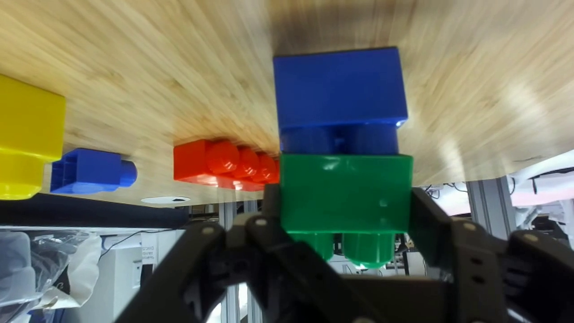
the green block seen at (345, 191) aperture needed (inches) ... 1.4
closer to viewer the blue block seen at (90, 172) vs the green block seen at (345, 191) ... green block
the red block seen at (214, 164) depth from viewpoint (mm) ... 285
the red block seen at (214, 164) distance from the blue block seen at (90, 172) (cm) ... 11.3
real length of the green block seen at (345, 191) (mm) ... 59
